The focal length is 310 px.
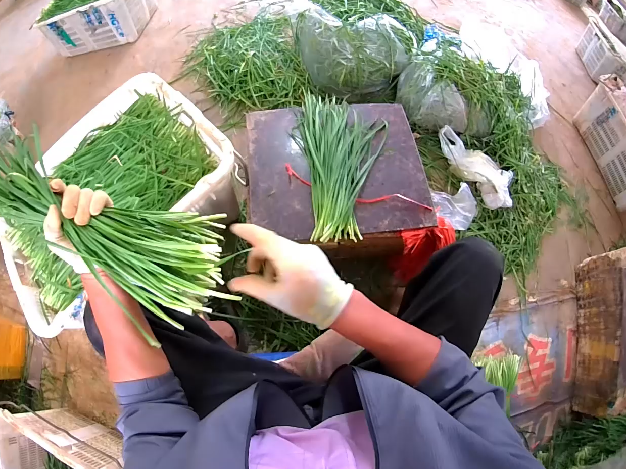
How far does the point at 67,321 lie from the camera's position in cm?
52.3

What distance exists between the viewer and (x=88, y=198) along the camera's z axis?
0.313 metres

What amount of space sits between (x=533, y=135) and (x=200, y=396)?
155.9 cm

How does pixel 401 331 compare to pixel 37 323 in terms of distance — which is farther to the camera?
pixel 37 323

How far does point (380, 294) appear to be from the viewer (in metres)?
0.905

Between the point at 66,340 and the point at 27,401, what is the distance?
0.401m

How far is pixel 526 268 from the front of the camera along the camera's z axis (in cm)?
95.1

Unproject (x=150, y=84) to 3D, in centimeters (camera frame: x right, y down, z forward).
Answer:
(-44.9, -42.5, 71.2)

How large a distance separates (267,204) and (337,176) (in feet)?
0.567

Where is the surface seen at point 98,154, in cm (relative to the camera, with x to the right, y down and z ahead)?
(-56.9, -21.2, 66.6)

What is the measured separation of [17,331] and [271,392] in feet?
3.616

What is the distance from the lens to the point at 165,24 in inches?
49.29

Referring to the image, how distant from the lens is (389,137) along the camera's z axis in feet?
2.542

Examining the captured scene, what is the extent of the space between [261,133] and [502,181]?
0.807m

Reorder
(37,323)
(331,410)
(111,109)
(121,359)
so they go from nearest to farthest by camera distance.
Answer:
(121,359) → (331,410) → (37,323) → (111,109)

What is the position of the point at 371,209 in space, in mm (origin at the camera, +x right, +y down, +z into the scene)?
(136, -58, 713)

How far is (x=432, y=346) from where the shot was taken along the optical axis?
1.250 ft

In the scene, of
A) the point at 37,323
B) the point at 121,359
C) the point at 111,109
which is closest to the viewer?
the point at 121,359

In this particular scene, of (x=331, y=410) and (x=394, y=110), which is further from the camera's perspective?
(x=394, y=110)

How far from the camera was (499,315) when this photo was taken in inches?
36.82

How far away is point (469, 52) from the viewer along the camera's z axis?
111.2 centimetres

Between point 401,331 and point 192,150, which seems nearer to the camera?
point 401,331

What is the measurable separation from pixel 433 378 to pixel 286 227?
44.6cm
